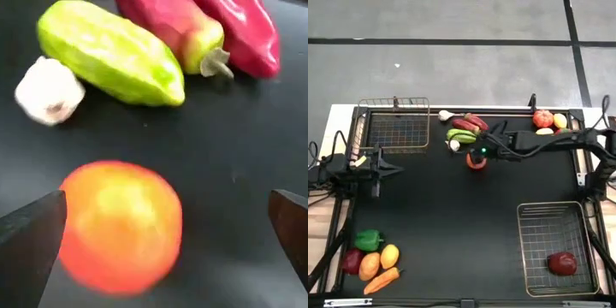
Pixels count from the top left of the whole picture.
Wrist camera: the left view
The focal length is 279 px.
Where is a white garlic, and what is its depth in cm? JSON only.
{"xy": [49, 90], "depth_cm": 18.7}
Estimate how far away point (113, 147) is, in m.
0.21
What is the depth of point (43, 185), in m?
0.21
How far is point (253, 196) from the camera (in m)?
0.19
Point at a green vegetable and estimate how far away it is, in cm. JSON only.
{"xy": [111, 52], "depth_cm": 17.7}
